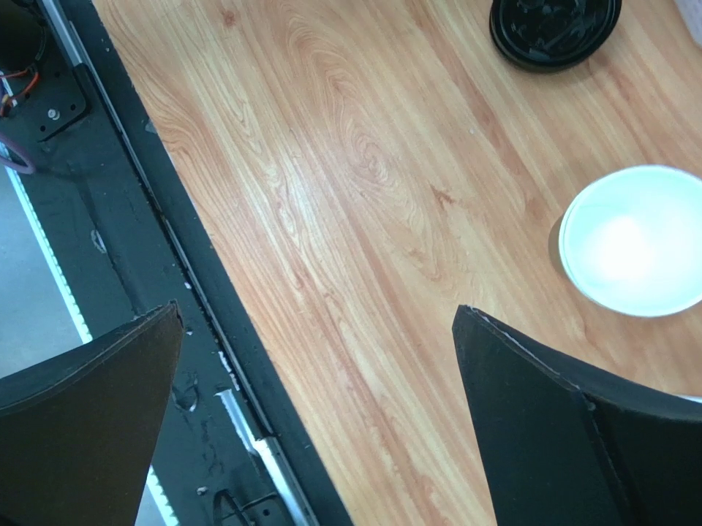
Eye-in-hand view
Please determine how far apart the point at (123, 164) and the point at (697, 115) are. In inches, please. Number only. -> 19.6
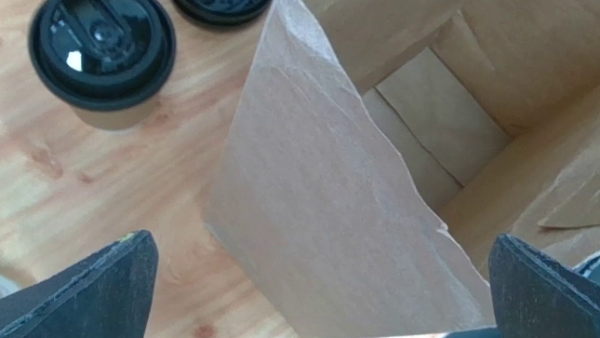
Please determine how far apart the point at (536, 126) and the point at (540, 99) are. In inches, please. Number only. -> 0.9
